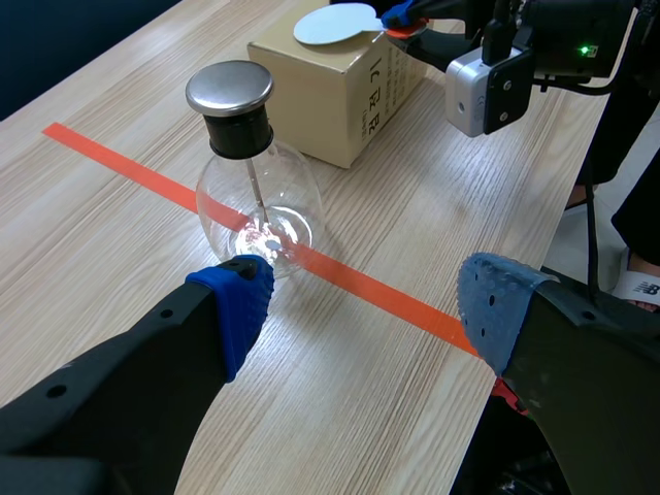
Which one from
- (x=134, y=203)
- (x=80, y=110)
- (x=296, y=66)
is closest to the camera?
(x=296, y=66)

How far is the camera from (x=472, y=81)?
213 millimetres

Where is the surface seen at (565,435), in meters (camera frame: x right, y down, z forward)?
(0.052, 0.040, 0.090)

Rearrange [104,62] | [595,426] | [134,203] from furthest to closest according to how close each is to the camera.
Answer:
[104,62], [134,203], [595,426]

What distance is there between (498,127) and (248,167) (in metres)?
0.153

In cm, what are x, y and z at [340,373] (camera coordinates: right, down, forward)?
(0.5, 8.4, 28.8)

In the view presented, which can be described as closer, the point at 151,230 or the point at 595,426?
the point at 595,426

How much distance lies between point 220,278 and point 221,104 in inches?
5.46

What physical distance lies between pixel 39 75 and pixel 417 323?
1.898 ft

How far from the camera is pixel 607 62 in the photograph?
0.738ft

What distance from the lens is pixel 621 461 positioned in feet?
0.247

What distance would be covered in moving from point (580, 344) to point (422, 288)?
0.777 feet

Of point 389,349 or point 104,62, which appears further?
point 104,62

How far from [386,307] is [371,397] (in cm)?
6.9

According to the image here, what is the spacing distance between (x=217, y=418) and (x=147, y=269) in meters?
0.145

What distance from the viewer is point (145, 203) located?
1.270 ft

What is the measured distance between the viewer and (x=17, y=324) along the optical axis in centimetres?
32.7

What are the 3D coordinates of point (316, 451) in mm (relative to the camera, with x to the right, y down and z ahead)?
(-11, 127, 262)

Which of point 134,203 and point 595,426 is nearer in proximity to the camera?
point 595,426

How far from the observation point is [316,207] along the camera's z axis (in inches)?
11.96

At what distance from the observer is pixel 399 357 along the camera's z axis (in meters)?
0.291

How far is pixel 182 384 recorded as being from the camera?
3.66 inches

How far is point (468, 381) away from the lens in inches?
10.98
